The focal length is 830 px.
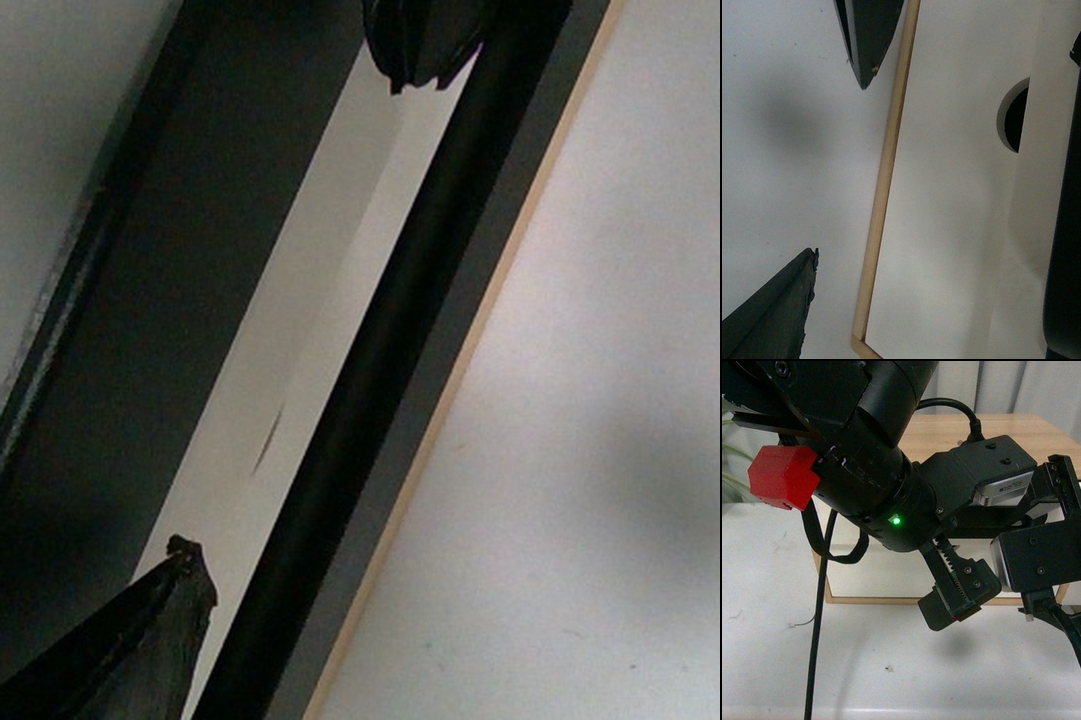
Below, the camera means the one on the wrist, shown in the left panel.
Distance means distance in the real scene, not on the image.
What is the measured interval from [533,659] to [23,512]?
16.5cm

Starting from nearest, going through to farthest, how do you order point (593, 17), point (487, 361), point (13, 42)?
point (13, 42)
point (593, 17)
point (487, 361)

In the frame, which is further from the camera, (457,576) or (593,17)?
(457,576)

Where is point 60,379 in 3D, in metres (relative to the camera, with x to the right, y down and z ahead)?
(-0.031, 0.002, 0.089)

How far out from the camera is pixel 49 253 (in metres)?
0.088

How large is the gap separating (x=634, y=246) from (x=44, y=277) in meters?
0.173

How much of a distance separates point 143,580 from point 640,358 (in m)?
0.162

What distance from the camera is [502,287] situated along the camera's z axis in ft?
0.771

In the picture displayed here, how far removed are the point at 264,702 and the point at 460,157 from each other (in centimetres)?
6.3

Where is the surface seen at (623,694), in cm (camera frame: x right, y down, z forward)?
(7.0, 8.9, 20.9)

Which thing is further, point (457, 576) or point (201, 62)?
point (457, 576)

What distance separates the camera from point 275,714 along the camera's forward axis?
91mm

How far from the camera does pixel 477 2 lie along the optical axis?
94mm

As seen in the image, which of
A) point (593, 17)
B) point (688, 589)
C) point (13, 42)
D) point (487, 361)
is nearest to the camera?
point (13, 42)

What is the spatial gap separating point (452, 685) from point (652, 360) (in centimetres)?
10.7

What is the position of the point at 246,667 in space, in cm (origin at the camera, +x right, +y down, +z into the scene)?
(-1.2, 3.3, 8.9)

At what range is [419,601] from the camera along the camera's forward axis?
0.233 meters

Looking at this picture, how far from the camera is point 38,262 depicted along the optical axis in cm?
8.8

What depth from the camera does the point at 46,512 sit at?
0.314 ft

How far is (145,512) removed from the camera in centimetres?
11.5

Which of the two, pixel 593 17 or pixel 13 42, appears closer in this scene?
pixel 13 42

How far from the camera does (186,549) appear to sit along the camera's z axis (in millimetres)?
98
